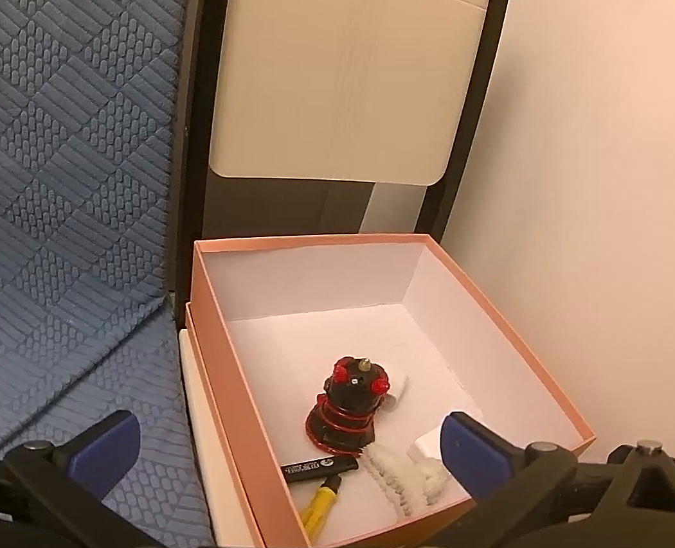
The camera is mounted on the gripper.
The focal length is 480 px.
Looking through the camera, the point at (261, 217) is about 112 centimeters away.
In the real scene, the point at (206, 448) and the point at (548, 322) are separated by 49 centimeters, point to point.
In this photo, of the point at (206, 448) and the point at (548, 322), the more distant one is the point at (548, 322).
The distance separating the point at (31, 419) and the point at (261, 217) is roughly 80 centimeters.
